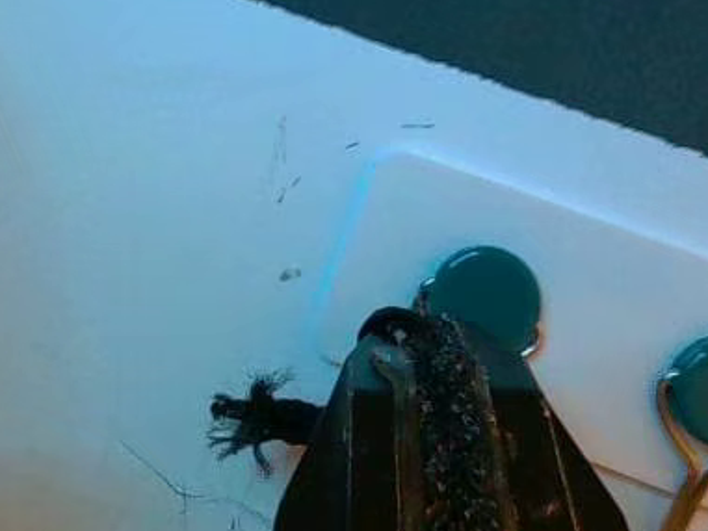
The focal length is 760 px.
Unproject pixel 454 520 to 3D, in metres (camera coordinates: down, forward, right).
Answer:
(0.023, 0.069, 0.009)

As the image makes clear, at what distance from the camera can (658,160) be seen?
13.7 cm

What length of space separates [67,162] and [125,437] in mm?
54

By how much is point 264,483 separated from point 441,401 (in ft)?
0.220

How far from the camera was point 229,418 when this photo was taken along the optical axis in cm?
13.8

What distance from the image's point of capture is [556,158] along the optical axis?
137 mm

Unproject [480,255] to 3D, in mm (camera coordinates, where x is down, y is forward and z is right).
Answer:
(-2, 133, 22)

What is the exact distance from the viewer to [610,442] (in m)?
0.132

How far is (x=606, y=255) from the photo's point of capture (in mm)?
134

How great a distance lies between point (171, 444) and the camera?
5.49 inches

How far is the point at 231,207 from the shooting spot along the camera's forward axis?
0.465ft

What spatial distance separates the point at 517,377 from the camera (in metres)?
0.085

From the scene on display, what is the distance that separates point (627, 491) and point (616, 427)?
1.1 cm

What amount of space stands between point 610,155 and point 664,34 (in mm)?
27

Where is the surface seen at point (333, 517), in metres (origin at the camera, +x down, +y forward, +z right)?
(0.024, 0.071, -0.002)

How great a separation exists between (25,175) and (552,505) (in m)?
0.119

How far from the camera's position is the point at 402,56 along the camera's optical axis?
5.60 inches

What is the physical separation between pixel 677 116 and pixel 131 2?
0.351ft
